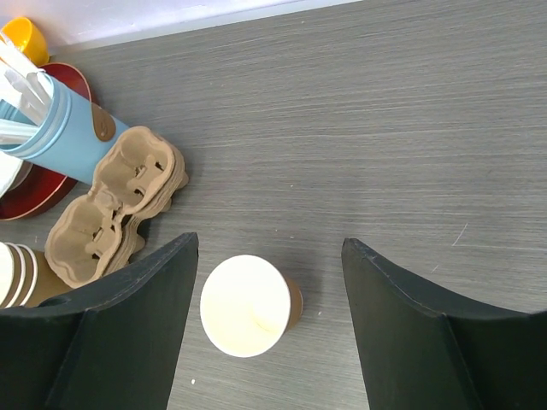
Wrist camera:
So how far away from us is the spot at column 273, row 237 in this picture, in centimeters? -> I'd estimate 40.3 centimeters.
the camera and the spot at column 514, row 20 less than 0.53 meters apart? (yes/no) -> Yes.
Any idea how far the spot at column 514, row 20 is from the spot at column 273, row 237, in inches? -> approx 14.5 inches
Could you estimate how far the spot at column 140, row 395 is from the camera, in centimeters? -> 9.0 centimeters.
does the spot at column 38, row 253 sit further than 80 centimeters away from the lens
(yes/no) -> No.
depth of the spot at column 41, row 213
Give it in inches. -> Depth: 21.9 inches.
